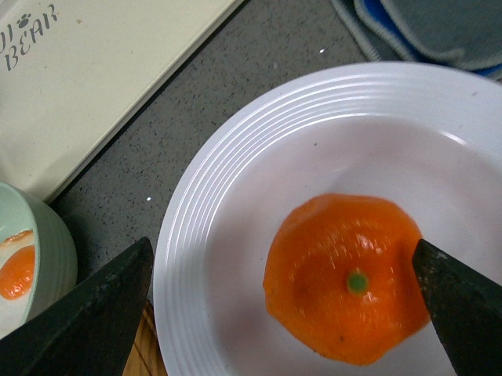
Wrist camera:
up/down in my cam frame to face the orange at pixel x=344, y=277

down

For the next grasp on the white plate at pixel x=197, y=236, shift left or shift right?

left

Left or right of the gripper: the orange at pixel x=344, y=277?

right

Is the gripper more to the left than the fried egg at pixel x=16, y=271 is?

no

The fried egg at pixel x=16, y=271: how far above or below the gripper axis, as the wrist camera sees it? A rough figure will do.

down 10 centimeters

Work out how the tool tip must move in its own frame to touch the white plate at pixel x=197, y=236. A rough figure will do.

left 4 centimeters / down 5 centimeters / forward 7 centimeters

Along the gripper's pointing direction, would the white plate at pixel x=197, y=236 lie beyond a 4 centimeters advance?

yes

